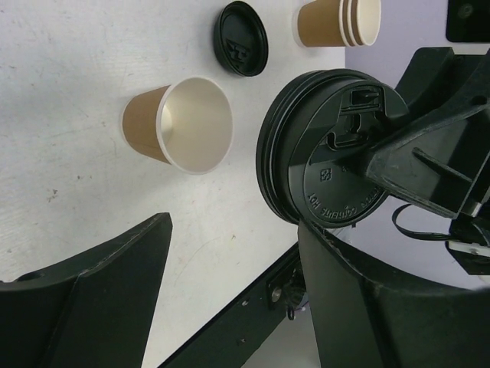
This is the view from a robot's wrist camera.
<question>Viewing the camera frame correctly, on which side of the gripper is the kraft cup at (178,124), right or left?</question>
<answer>left</answer>
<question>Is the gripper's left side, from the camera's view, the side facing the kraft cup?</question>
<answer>yes</answer>
